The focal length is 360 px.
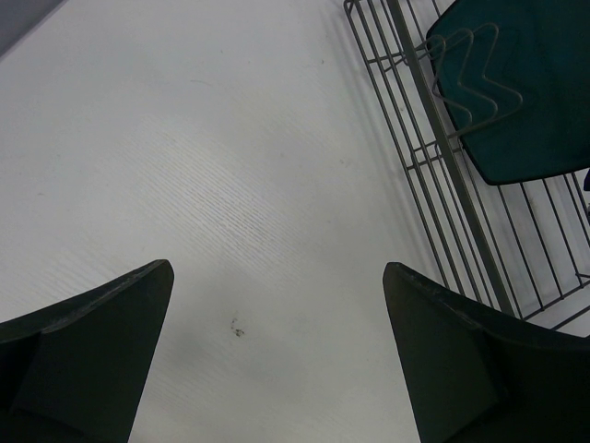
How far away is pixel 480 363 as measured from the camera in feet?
0.248

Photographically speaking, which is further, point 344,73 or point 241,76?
point 344,73

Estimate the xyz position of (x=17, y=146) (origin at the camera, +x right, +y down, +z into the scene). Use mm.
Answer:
(-219, -64, 284)

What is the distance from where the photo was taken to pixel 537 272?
15.54 inches

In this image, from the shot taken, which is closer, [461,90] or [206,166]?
[206,166]

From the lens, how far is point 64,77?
0.296m

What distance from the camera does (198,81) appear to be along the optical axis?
32.3 centimetres

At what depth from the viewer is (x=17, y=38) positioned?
0.952 ft

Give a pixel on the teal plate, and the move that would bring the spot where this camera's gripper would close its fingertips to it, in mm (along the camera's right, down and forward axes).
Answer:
(535, 91), offset (210, -131, 150)

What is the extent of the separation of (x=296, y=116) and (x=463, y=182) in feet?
0.541

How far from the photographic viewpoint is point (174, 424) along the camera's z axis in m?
0.298

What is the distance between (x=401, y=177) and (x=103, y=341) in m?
0.325

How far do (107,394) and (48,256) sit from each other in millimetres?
235

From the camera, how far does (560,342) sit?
6.6 cm

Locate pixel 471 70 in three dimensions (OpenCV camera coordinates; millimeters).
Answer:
(170, -147, 336)

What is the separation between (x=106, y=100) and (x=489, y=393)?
33.5 centimetres

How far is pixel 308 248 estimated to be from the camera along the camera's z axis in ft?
1.106
